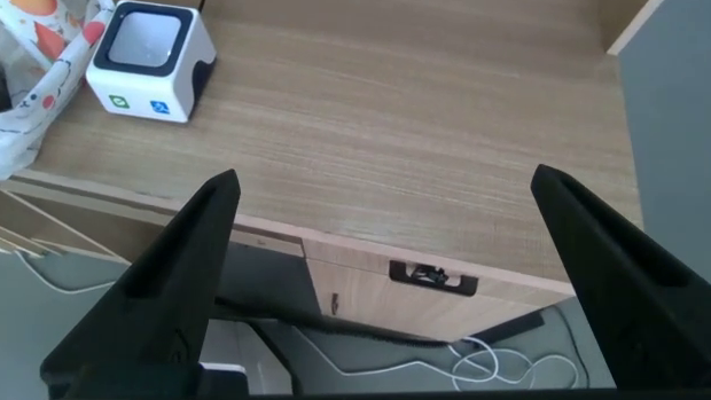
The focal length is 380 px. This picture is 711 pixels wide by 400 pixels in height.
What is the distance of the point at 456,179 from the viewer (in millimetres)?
405

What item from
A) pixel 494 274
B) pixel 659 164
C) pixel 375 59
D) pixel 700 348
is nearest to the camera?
pixel 700 348

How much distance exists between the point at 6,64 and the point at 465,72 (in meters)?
0.541

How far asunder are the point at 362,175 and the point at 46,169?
32.6 centimetres

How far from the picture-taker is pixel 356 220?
37.7cm

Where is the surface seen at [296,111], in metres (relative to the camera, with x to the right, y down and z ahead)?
(-0.068, -0.102, 0.434)

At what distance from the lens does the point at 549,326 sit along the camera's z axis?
107.0cm

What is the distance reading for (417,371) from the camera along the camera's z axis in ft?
3.301

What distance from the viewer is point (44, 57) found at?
413 mm

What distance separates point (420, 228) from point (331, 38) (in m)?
0.283

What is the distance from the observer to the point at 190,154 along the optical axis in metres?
0.402

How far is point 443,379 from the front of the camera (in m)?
1.000

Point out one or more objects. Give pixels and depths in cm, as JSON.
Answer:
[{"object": "scanner", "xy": [149, 63], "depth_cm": 38.2}]

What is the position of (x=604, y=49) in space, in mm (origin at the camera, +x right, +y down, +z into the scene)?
(338, -204, 506)

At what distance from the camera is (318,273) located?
1.853ft

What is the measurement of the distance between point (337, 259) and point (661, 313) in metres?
0.422

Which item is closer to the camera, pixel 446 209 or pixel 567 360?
pixel 446 209
